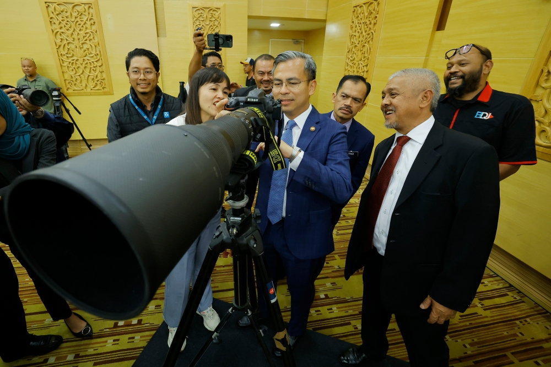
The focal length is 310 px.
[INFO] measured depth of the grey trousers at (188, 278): 1.76 meters.
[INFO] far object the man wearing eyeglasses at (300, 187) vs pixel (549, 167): Pixel (549, 167).
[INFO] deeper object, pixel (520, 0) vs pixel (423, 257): Pixel (520, 0).
